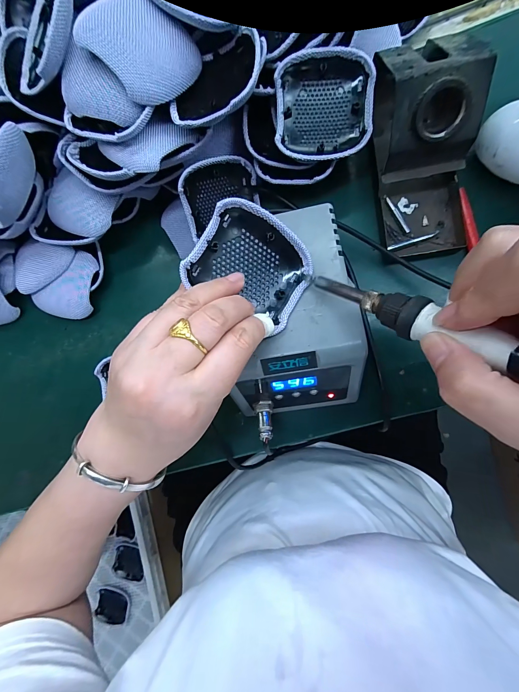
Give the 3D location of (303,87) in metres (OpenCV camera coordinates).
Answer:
(0.037, -0.221, 0.251)

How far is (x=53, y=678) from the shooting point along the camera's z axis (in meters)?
0.197

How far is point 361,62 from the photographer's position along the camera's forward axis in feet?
0.780

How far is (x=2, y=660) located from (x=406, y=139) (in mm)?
481

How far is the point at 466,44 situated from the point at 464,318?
0.243m

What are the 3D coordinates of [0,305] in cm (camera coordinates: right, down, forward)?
(-29.0, -4.5, 32.7)

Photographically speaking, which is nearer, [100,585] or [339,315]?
[339,315]

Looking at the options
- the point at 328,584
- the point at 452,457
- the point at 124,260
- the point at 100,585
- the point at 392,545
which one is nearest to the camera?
the point at 328,584

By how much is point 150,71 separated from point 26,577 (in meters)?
0.401

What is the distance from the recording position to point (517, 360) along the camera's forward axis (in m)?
0.122

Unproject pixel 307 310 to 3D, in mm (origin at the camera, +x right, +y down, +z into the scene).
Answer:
(35, -26, 215)

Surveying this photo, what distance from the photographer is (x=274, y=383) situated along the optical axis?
24.4cm

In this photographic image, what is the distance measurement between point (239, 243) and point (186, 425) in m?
0.128

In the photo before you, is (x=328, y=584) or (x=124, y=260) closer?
(x=328, y=584)

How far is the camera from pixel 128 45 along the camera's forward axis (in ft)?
0.719

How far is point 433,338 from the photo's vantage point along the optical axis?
0.448 ft

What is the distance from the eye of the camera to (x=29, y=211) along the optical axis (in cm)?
29.7

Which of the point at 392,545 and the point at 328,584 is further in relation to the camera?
the point at 392,545

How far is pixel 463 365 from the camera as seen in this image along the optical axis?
0.123 m

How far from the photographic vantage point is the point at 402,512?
0.317 metres

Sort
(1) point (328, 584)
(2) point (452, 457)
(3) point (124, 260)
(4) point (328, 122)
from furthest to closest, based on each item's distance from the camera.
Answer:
1. (2) point (452, 457)
2. (3) point (124, 260)
3. (4) point (328, 122)
4. (1) point (328, 584)

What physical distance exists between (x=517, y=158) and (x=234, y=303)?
0.918ft

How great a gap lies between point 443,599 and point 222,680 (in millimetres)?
134
